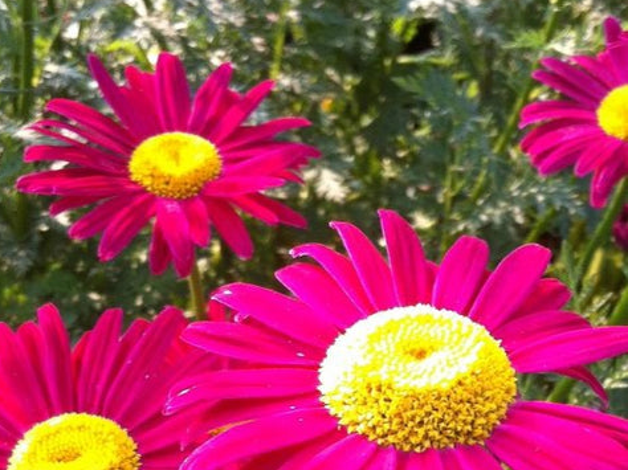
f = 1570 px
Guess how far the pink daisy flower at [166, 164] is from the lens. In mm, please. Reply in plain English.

The picture puts the pink daisy flower at [166, 164] at a depth of 283 millimetres.

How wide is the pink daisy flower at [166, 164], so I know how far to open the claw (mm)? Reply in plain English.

In reality, the pink daisy flower at [166, 164] is 52 millimetres wide.

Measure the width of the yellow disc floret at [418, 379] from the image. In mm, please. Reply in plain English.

To grasp the yellow disc floret at [418, 379], the gripper must open about 20 millimetres.

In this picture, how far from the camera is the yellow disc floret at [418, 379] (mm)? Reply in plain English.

The distance between the lens and the yellow disc floret at [418, 379] is 209 millimetres.

